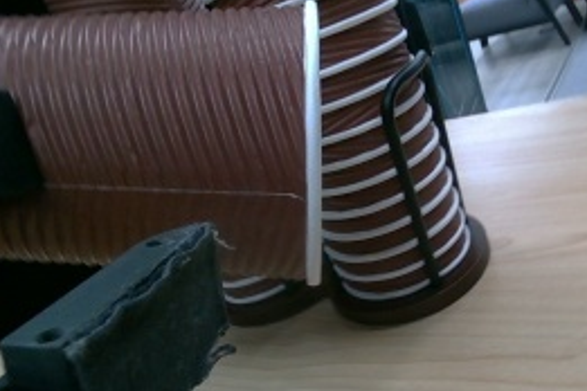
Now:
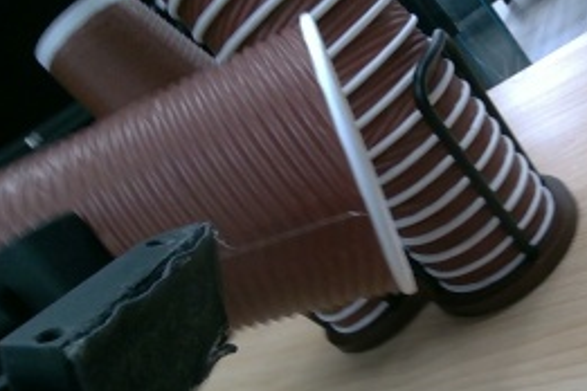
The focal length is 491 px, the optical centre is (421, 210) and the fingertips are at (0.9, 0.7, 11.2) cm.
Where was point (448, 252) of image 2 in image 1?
[361, 257]
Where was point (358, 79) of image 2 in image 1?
[335, 68]
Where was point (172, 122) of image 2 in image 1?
[147, 47]
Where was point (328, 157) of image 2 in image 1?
[288, 136]
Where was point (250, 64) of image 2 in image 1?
[245, 24]
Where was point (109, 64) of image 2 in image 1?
out of view
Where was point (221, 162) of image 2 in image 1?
[184, 103]
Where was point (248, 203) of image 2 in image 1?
[196, 150]
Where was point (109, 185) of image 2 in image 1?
[57, 80]
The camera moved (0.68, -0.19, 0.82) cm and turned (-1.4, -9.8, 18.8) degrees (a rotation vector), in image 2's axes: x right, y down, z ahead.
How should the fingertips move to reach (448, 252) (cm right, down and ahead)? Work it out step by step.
Match in image 1: (361, 257)
Lens distortion: small
With the camera's turn undone = (361, 257) rotated by (1.4, 9.8, -18.8) degrees = (460, 248)
Shift in x = 460 - 448 = 12 px
Pixels from centre = 460 - 421 = 39 px
Depth = (focal length · move right - pixels from centre · move ahead) / shift = (491 · 0.68 - 39 · 0.82) / 12 = (333.88 - 31.98) / 12 = 301.9 / 12 = 25.2 cm
Right of the camera = (x - centre x) · depth / focal length = (448 - 421) · 25.2 / 491 = 1.4 cm
Down from the camera = (y - centre y) · depth / focal length = (252 - 210) · 25.2 / 491 = 2.2 cm
From the fingertips = (right, down, depth) - fingertips = (1.4, 2.2, 25.2) - (0.9, 0.7, 11.2) = (0.5, 1.5, 14.0) cm
Between the fingers? no
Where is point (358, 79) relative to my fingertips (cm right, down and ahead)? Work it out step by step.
Match in image 1: (335, 68)
Lens distortion: small, but the point shifts too little to triangulate reliably
Depth ≈ 21.3 cm
Right of the camera = (x - centre x) · depth / focal length = (358 - 421) · 21.3 / 491 = -2.7 cm
Down from the camera = (y - centre y) · depth / focal length = (79 - 210) · 21.3 / 491 = -5.7 cm
From the fingertips = (right, down, depth) - fingertips = (-2.7, -5.7, 21.3) - (0.9, 0.7, 11.2) = (-3.6, -6.4, 10.1) cm
Between the fingers? no
